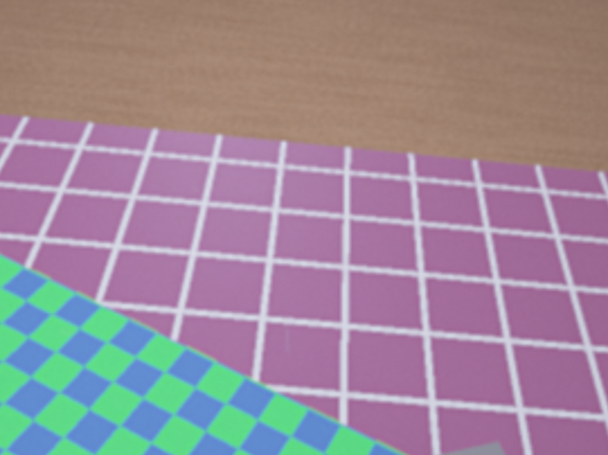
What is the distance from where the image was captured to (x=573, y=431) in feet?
0.819

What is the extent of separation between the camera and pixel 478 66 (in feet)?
6.865

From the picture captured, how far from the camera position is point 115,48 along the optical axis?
2008 millimetres

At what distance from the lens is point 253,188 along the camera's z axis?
33.3cm

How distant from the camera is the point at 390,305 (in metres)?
0.287

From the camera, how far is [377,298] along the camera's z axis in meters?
0.289

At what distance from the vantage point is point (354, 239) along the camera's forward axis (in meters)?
0.313

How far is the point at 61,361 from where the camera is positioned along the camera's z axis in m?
0.254
